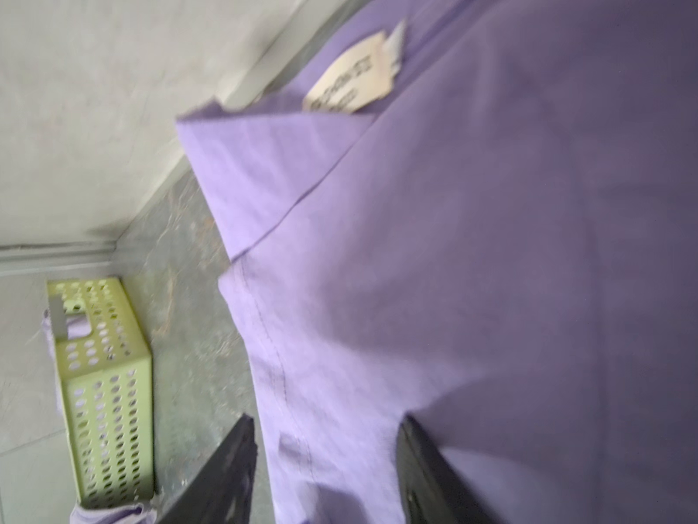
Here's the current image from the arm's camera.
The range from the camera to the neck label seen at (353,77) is ten centimetres.
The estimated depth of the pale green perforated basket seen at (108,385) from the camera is thirty centimetres.
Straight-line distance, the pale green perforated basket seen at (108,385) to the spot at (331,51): thirty-eight centimetres.
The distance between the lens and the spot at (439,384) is nine centimetres.
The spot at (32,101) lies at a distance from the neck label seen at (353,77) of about nineteen centimetres.
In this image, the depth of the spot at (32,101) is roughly fifteen centimetres.
